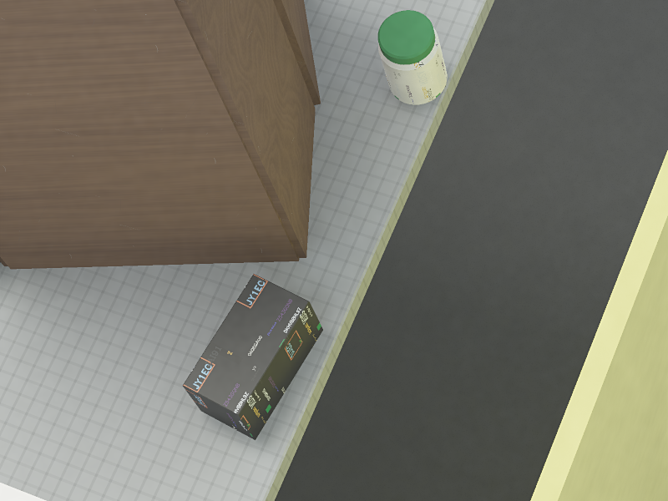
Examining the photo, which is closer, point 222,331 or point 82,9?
point 82,9

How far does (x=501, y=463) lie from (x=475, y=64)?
669mm

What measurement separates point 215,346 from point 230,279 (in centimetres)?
12.4

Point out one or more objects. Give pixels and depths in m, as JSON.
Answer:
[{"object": "box", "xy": [254, 356], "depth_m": 1.695}]

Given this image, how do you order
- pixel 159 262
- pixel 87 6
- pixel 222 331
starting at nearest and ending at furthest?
pixel 87 6
pixel 222 331
pixel 159 262

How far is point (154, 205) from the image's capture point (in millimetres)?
1707

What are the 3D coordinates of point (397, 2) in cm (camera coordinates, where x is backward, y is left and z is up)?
(-191.2, -6.6, 26.0)

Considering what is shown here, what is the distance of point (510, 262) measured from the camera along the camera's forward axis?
278.5 centimetres

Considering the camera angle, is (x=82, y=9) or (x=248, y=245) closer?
(x=82, y=9)

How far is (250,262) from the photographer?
1.818 meters

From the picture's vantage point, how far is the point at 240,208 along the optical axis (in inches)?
67.05

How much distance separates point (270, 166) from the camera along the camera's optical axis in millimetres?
1658

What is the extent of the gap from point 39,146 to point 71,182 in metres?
0.072

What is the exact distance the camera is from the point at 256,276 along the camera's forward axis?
1.728 m

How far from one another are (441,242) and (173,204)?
1160mm

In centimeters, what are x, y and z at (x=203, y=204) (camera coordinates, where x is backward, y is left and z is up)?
(-170.0, 12.2, 4.2)

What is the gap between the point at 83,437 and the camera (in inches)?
69.79

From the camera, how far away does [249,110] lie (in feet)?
5.176
